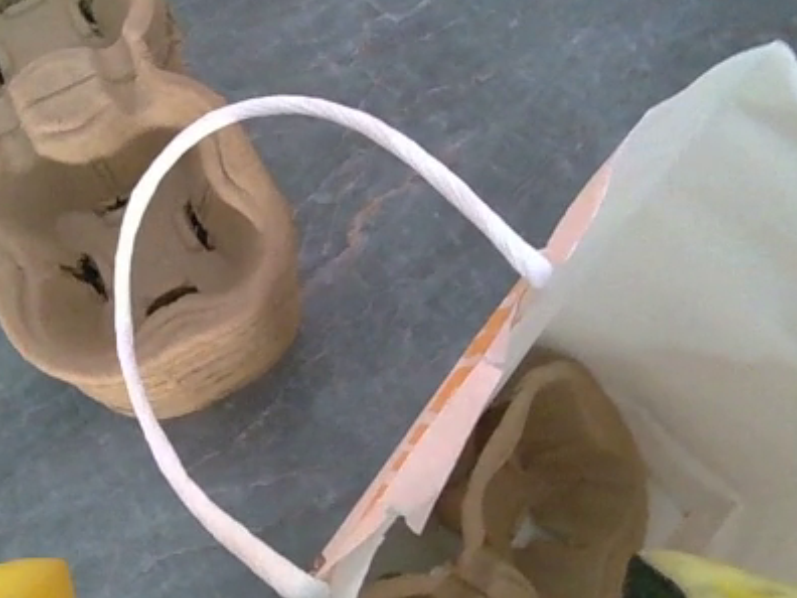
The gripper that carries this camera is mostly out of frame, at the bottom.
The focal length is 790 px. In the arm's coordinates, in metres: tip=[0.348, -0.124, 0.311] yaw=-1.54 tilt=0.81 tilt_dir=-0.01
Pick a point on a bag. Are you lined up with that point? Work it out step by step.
Bag: at (765, 284)
Spot straight below the gripper: (322, 596)
Error right in the picture ≈ 0.108 m
Error up in the picture ≈ 0.072 m
Picture right, in the arm's axes = (cos(yaw), sin(yaw)) = (cos(-1.54), sin(-1.54)) = (0.031, -1.000)
Picture up, in the arm's axes = (-sin(yaw), cos(yaw)) = (1.000, 0.031)
Move = error right · picture right + error up · picture up = 0.108 · (0.031, -1.000) + 0.072 · (1.000, 0.031) = (0.075, -0.106) m
Goal = tip + move = (0.348, -0.124) + (0.075, -0.106) = (0.423, -0.230) m
Length of the move = √(0.075² + (-0.106)²) = 0.130 m
Lined up (within 0.02 m)? 0.130 ≥ 0.02, so no
